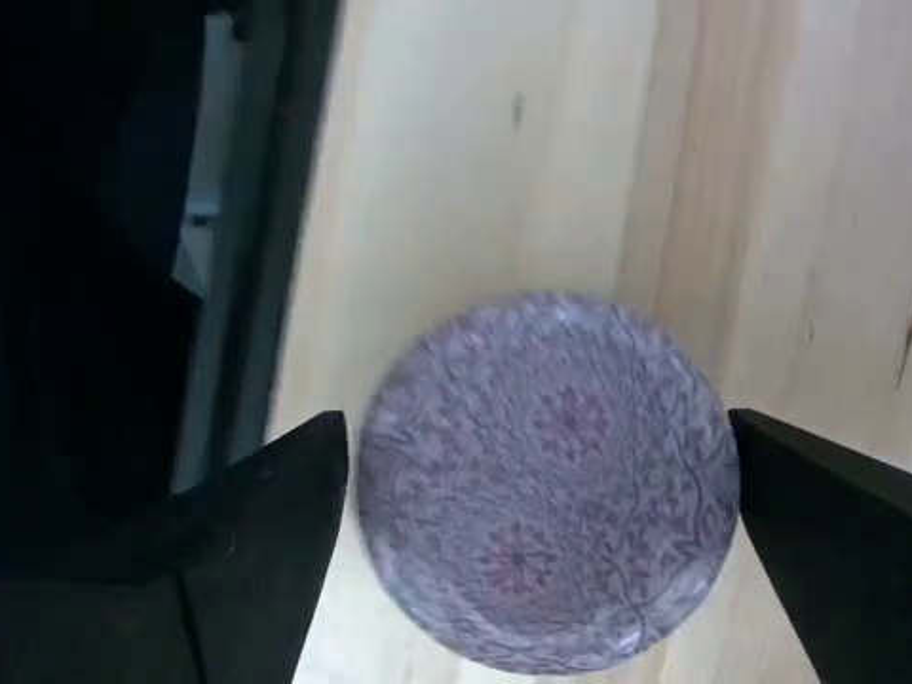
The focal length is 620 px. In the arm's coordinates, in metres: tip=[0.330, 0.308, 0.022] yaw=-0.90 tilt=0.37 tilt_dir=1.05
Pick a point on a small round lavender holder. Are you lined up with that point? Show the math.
Small round lavender holder: at (542, 481)
Going straight down, the gripper lands at: (552, 445)
Gap right in the image: about 0.000 m
Gap up in the image: about -0.002 m
Image right, in the arm's axes = (cos(yaw), sin(yaw)) = (cos(-0.90), sin(-0.90)) = (0.622, -0.783)
Image up, in the arm's axes = (-sin(yaw), cos(yaw)) = (0.783, 0.622)
Move = gap right * image right + gap up * image up = 0.000 * (0.622, -0.783) + (-0.002) * (0.783, 0.622) = (-0.002, -0.001) m
Goal = tip + move = (0.330, 0.308) + (-0.002, -0.001) = (0.328, 0.307) m
Distance to move = sqrt((-0.002)^2 + (-0.001)^2) = 0.002 m
Lined up (within 0.02 m)? 0.002 < 0.02, so yes
